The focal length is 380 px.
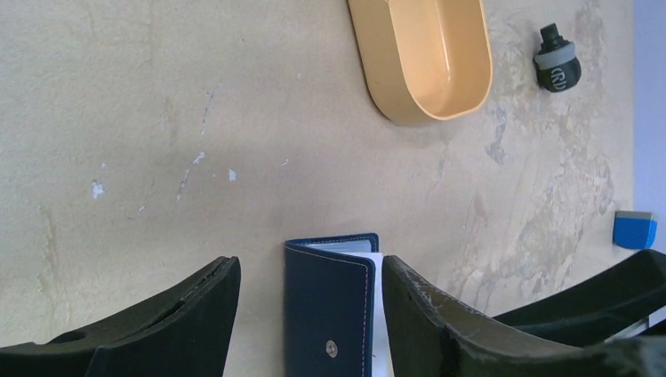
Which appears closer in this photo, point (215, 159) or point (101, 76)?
point (101, 76)

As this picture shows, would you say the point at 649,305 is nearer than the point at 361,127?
Yes

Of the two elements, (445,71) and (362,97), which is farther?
(445,71)

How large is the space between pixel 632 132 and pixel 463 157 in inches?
15.91

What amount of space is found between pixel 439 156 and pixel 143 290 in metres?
0.249

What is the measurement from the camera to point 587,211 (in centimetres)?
49.4

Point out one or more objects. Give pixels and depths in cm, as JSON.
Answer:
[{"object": "counter", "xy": [108, 116], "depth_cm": 19.4}, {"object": "oval tray", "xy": [437, 63], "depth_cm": 32.6}, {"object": "shiny metal snap", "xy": [331, 346], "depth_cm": 20.6}, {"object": "card holder", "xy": [329, 321], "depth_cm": 20.6}]

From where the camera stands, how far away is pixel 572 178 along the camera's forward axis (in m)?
0.470

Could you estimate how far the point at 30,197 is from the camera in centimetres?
17.5

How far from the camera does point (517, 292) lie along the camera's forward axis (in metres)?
0.404

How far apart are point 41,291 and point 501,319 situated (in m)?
0.223

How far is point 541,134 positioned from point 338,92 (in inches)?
10.96

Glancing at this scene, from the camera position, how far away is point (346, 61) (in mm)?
278

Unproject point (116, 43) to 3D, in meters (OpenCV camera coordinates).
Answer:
(-0.111, -0.075, 0.196)

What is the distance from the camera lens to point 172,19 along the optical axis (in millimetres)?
211

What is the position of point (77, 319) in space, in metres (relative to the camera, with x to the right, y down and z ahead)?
(-0.127, 0.065, 0.185)

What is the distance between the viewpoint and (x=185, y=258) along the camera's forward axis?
0.215 meters

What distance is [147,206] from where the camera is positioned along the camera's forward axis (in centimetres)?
20.4
